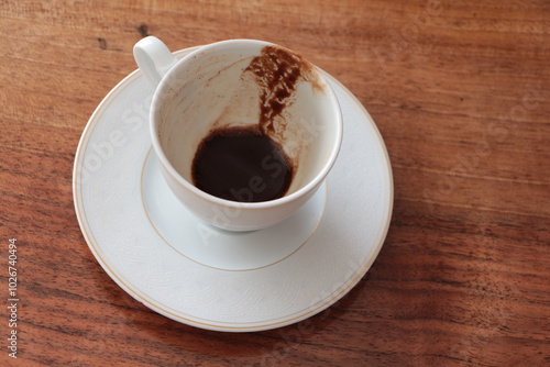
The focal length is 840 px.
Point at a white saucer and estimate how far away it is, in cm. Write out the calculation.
Position in the image: (222, 257)
Edge pixels: (75, 202), (378, 248)
Span in the image = √((378 − 75)² + (248 − 202)²) = 306 px
Physical span ≈ 12.7 cm
Depth = focal length × physical span / span in the image = 840 × 12.7 / 306 = 34.9 cm
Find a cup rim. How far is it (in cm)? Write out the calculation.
Position in the image: (224, 201)
Edge pixels: (152, 107), (330, 168)
Span in the image = √((330 − 152)² + (168 − 107)²) = 188 px
Physical span ≈ 7.1 cm
Depth = focal length × physical span / span in the image = 840 × 7.1 / 188 = 31.7 cm
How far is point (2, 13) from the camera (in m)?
0.395
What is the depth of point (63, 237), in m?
0.353
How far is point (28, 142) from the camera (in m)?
0.370
